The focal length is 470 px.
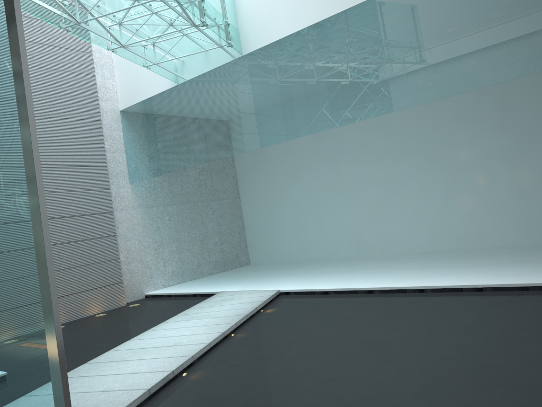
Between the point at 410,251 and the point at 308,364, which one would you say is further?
the point at 410,251

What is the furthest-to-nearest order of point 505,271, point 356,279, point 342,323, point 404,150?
point 404,150, point 356,279, point 505,271, point 342,323

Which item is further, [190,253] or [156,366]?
[190,253]

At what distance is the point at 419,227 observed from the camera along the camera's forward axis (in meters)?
6.49

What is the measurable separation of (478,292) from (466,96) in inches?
122

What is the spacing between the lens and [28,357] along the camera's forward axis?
7.06ft

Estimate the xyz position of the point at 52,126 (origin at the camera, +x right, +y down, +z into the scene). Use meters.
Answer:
(-2.69, -0.74, 5.77)

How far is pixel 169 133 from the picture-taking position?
6.16 meters

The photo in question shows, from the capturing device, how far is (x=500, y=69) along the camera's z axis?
12.1 ft

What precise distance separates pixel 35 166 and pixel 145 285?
4.96 metres

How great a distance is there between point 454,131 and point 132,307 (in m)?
4.72

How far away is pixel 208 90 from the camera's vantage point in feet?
18.6

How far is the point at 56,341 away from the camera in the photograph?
77.5 inches

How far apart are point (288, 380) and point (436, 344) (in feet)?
2.96

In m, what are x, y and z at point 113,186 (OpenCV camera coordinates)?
(-2.19, -0.01, 6.53)

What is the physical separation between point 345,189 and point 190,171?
253 cm

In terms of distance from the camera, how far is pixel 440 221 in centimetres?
631

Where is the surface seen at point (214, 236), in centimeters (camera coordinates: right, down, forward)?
(-95, 83, 786)

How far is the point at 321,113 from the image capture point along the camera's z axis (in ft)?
15.4

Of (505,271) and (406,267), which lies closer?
(505,271)

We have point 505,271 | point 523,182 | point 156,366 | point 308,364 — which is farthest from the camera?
point 523,182

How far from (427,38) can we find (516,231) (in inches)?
118

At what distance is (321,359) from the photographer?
2774 mm
